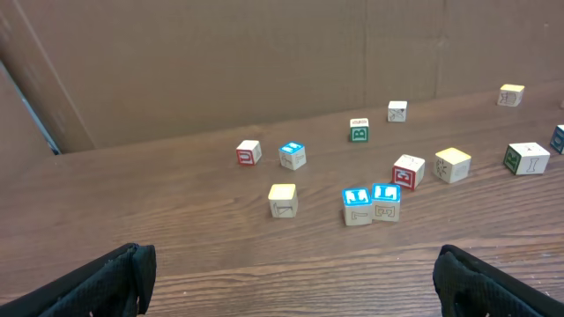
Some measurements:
Compute the depth of the spot at 158,32 in camera coordinates. Roughly is fine. Tell me briefly.
Answer:
The spot at 158,32 sits 553mm from the camera.
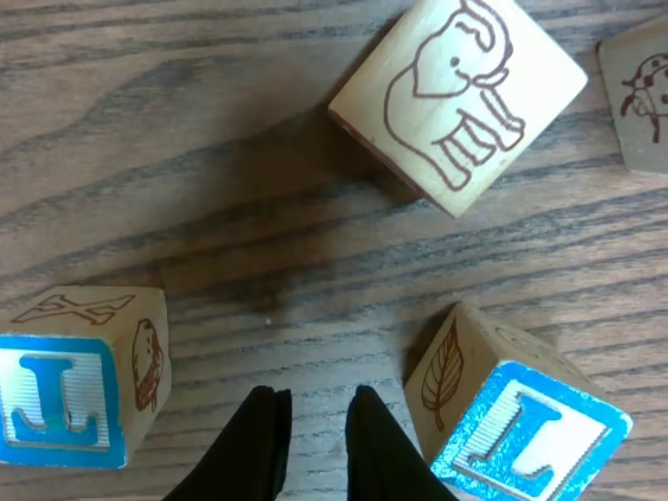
Compute the depth of the spot at 153,71 in camera coordinates. Roughly is fine. Tell me briefly.
Answer:
The spot at 153,71 sits 103mm from the camera.
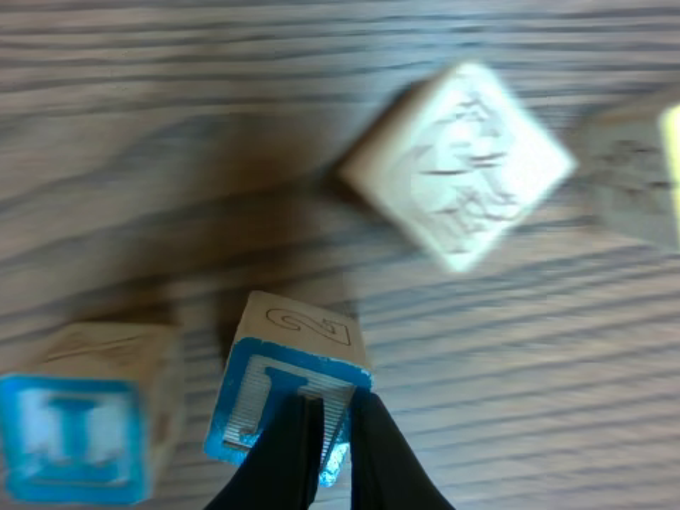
Compute the depth of the spot at 577,180 in camera coordinates. Roughly is fine. Tell me briefly.
Answer:
The spot at 577,180 sits 119mm from the camera.
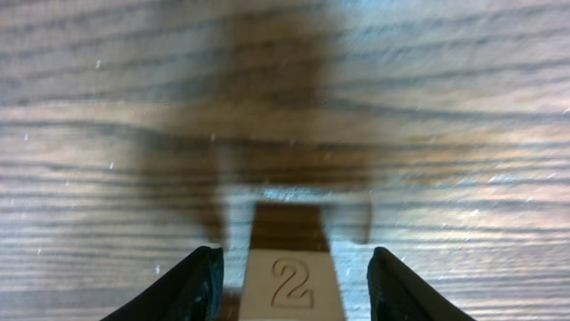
Compute the depth of the spot at 363,41 in camera coordinates. Roughly is fine. Tell me briefly.
Answer:
The spot at 363,41 sits 78mm from the camera.
